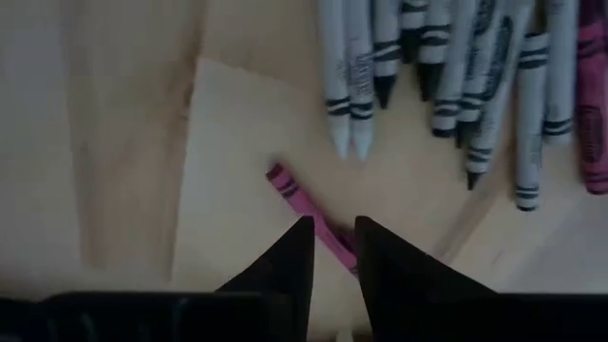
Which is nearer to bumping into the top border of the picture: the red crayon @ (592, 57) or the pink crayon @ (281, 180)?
The red crayon
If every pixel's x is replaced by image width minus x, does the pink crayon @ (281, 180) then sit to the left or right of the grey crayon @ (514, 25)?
Right
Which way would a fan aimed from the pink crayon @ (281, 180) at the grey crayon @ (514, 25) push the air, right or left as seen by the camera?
Right
